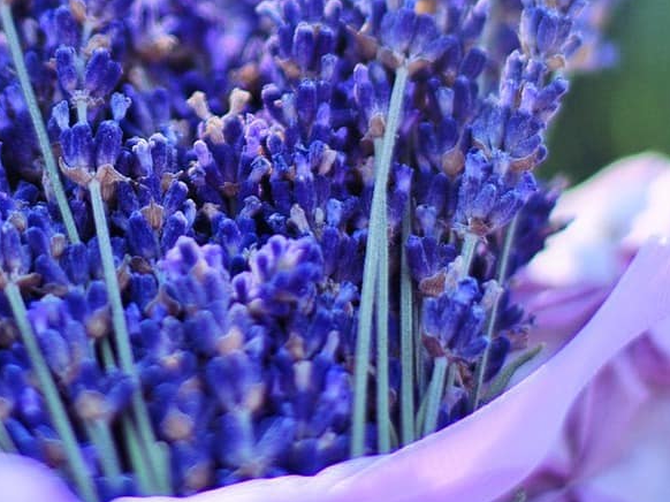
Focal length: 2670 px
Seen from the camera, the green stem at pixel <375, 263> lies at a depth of 42 centimetres.
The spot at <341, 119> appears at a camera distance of 44 centimetres.
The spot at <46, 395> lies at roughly 41 centimetres from the camera.
